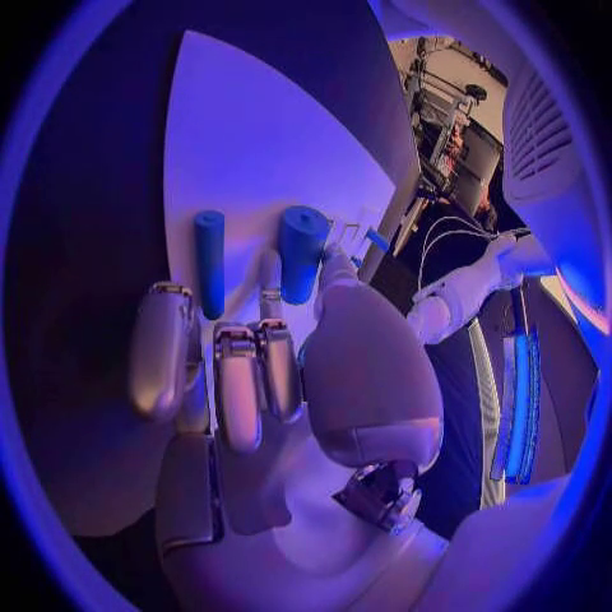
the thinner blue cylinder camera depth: 73 mm
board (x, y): (242, 140)
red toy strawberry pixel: red toy strawberry not visible
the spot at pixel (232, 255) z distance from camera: 104 mm
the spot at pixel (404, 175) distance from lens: 320 mm
